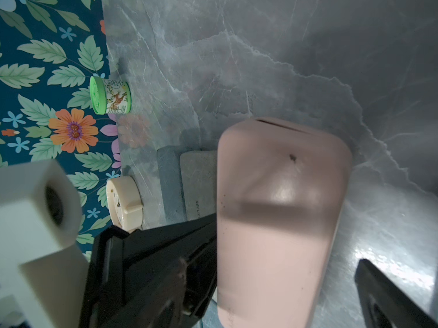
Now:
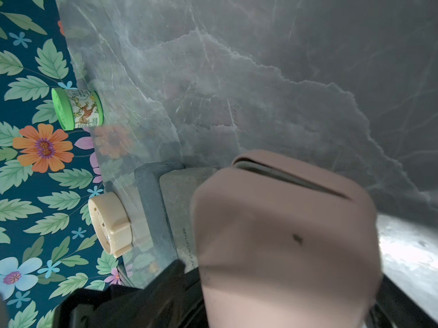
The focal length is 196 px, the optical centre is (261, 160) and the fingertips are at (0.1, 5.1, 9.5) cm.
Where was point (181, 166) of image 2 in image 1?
[198, 149]
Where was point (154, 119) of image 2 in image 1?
[178, 108]
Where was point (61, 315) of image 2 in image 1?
[99, 243]
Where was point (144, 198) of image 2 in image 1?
[163, 175]
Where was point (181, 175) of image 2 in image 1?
[200, 153]
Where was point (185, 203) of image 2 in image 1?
[201, 177]
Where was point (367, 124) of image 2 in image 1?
[361, 111]
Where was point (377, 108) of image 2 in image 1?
[369, 98]
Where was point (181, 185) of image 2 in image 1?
[200, 161]
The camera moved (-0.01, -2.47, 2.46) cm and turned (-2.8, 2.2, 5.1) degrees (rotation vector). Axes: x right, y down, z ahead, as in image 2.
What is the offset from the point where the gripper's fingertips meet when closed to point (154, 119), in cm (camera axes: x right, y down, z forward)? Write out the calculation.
Match in image 1: (178, 108)
Lens distortion: small
With the camera's turn undone = (178, 108) rotated by (2.8, -2.2, -5.1) degrees = (163, 105)
Parallax in y = 105 - 119 = -14 px
Pixels from centre = 105 - 160 = -55 px
Depth = (focal length × move down - pixels from centre × move ahead) / parallax = (196 × (-2.47) - (-55) × 2.46) / (-14) = (-484.12 - (-135.3)) / (-14) = -348.82 / (-14) = 24.9 cm
Right of the camera ≈ -13.8 cm
Down from the camera ≈ -4.8 cm
From the fingertips = (right, down, depth) - fingertips = (-13.8, -4.8, 24.9) - (0.1, 5.1, 9.5) = (-13.9, -9.9, 15.4) cm
Between the fingers? no
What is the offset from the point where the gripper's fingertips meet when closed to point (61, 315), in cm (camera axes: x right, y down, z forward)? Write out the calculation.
Match in image 1: (99, 243)
Lens distortion: small
With the camera's turn undone = (99, 243) rotated by (2.8, -2.2, -5.1) degrees = (97, 249)
Parallax in y = 249 - 315 = -66 px
Pixels from centre = 249 - 160 = 89 px
Depth = (focal length × move down - pixels from centre × move ahead) / parallax = (196 × (-2.47) - 89 × 2.46) / (-66) = (-484.12 - 218.94) / (-66) = -703.06 / (-66) = 10.7 cm
Right of the camera ≈ -11.0 cm
Down from the camera ≈ 7.9 cm
From the fingertips = (right, down, depth) - fingertips = (-11.0, 7.9, 10.7) - (0.1, 5.1, 9.5) = (-11.1, 2.8, 1.2) cm
Between the fingers? no
